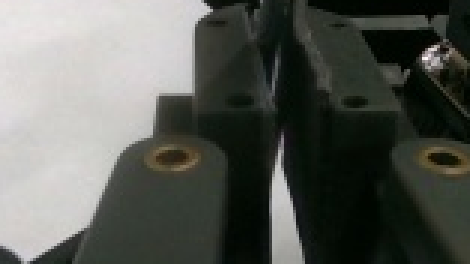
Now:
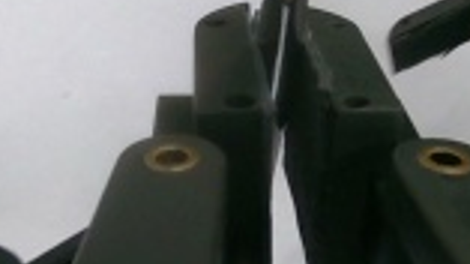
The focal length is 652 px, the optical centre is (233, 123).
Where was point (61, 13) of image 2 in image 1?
out of view
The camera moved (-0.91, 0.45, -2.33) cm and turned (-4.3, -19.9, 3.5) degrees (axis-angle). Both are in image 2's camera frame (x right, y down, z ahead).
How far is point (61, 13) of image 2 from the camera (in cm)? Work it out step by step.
Match in image 1: out of view, so can't triangulate
Depth: about 33.0 cm
